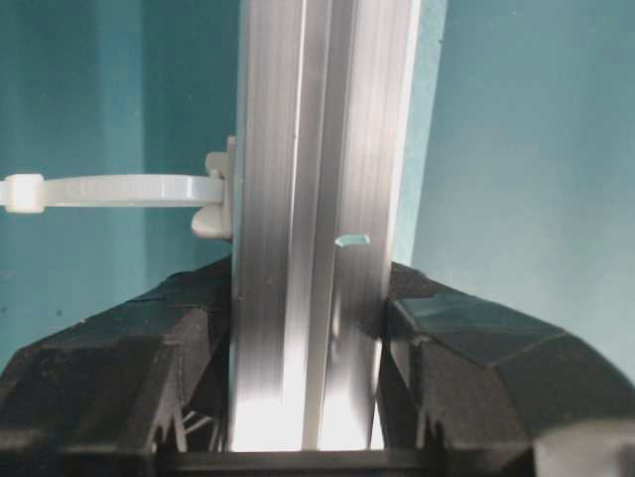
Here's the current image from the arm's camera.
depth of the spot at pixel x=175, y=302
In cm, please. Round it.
Depth: 11 centimetres.
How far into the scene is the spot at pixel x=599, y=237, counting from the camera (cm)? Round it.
It's about 23 centimetres away.
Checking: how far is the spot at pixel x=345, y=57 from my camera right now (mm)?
Its depth is about 108 millimetres.
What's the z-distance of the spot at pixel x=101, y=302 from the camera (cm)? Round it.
The spot at pixel x=101, y=302 sits about 24 centimetres away.
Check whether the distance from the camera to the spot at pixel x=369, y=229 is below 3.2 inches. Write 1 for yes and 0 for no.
0
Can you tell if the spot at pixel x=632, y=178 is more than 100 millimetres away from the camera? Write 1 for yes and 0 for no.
1
